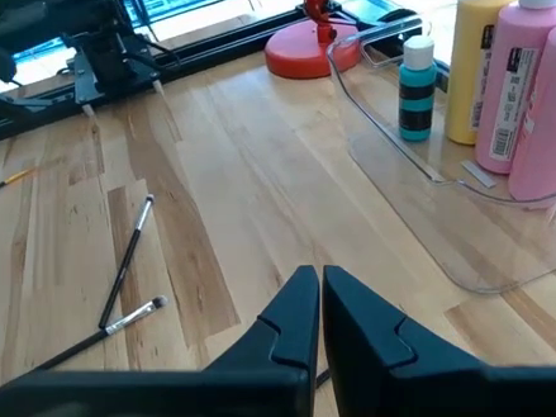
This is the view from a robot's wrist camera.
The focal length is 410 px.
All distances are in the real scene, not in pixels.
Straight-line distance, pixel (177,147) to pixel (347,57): 10.3 in.
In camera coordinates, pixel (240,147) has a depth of 18.8 in.
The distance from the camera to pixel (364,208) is 14.7 in.
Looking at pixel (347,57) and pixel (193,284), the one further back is pixel (347,57).
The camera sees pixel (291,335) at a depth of 2.6 in.
